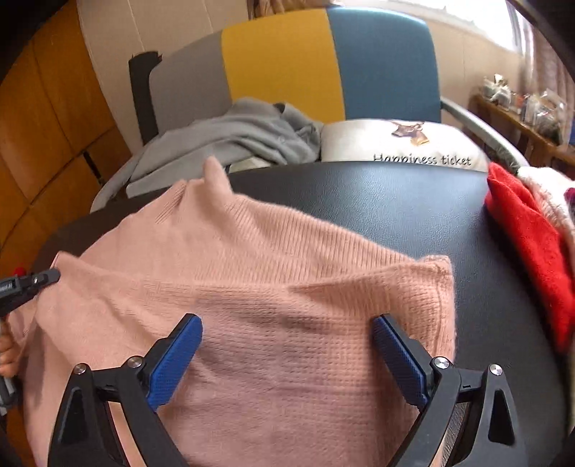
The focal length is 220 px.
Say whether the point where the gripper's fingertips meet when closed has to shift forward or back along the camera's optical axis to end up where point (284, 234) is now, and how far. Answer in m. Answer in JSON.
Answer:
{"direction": "forward", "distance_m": 0.058}

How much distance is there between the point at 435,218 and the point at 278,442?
23.0 cm

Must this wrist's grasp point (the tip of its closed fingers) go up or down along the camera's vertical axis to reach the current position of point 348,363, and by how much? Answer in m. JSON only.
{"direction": "down", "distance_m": 0.025}

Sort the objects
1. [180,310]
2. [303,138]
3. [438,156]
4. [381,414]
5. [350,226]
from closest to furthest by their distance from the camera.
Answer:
[381,414], [180,310], [350,226], [438,156], [303,138]

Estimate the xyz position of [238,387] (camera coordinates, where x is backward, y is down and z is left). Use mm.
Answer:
(-116, 82, 29)

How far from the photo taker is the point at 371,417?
8.9 cm

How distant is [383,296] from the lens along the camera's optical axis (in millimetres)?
115

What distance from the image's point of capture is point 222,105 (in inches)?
25.58

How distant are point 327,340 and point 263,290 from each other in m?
0.052

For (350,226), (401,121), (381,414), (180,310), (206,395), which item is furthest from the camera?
(401,121)

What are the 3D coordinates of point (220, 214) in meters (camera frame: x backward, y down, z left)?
(-0.211, -0.037, 0.065)

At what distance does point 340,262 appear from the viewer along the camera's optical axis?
0.159 metres

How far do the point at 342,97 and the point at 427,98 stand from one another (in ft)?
1.008

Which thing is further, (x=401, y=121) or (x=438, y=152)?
(x=401, y=121)

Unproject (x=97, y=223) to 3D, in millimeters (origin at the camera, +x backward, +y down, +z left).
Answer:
(-347, -60, 407)

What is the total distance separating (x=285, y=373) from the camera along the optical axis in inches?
4.51

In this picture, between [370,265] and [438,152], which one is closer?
[370,265]

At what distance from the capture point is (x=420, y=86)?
0.488 m

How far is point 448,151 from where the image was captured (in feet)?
1.286

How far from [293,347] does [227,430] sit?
0.226 ft

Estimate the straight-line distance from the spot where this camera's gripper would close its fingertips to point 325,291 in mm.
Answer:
26

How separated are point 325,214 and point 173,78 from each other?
2.865 ft

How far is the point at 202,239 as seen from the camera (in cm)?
20.2

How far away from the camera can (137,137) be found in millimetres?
973

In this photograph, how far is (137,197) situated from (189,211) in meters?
0.232

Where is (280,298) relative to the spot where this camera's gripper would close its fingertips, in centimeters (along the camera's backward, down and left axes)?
(-0.7, -0.7, 0.5)

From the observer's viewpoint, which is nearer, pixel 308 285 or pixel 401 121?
pixel 308 285
